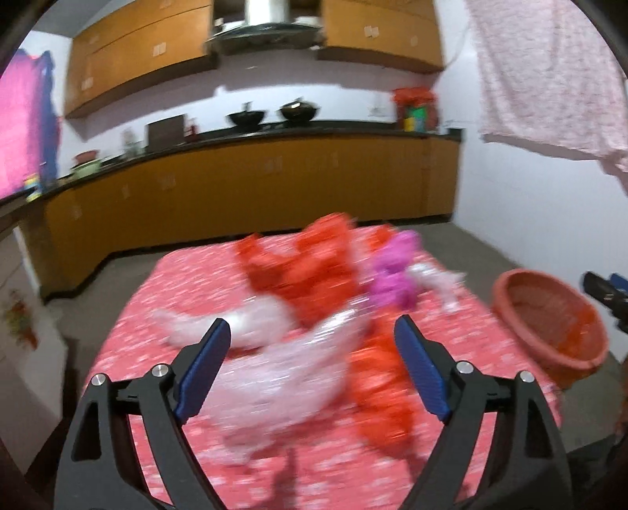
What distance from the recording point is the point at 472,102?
4.318ft

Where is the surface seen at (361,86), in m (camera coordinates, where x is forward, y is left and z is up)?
(1.790, -0.426, 1.525)

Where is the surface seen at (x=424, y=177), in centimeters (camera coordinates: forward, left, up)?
(170.3, -87.0, 60.9)

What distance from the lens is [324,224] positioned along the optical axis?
0.835 feet

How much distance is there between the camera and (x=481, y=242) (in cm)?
157.6

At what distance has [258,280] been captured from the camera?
25.9 cm

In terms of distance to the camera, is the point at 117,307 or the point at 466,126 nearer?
the point at 117,307

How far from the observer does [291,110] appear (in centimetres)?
150.6

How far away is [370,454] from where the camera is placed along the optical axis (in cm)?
14.2

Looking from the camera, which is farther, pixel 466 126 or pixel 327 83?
pixel 327 83

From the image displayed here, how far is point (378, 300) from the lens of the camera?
0.236 m

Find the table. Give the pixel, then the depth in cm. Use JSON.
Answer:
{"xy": [134, 314], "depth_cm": 30.3}

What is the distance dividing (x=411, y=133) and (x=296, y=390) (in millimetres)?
1851

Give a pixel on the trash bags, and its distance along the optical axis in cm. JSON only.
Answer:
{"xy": [314, 298], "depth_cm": 20.9}

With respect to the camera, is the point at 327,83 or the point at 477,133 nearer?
the point at 477,133

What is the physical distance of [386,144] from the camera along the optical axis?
1.553m

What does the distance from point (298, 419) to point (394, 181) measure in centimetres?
179.2

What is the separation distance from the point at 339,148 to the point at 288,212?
568mm

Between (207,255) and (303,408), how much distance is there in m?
0.409
